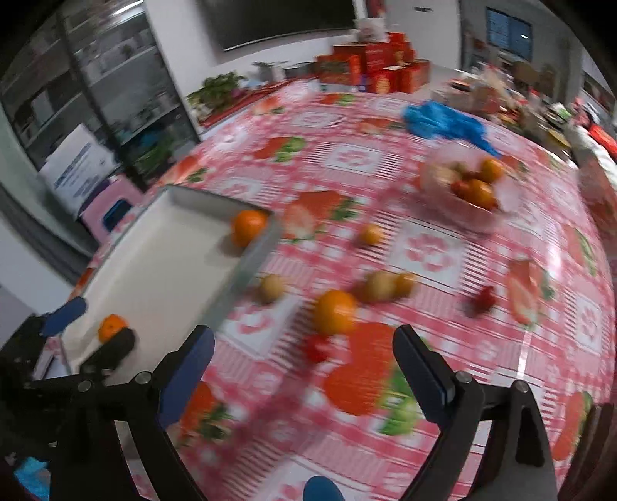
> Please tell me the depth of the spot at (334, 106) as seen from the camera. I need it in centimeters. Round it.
About 43 cm.
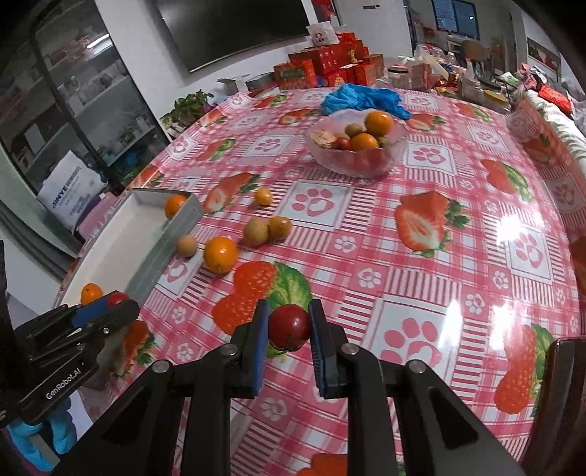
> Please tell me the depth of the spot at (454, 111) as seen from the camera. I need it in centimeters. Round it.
About 30 cm.
